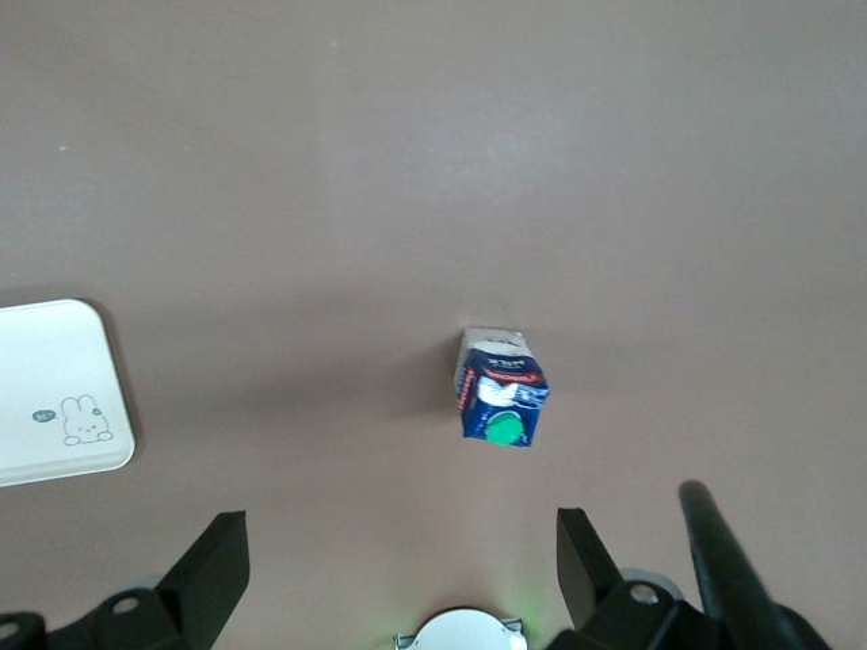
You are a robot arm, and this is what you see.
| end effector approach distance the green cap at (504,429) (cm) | 33 |
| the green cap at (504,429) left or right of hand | right |
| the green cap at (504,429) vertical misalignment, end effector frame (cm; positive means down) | 8 |
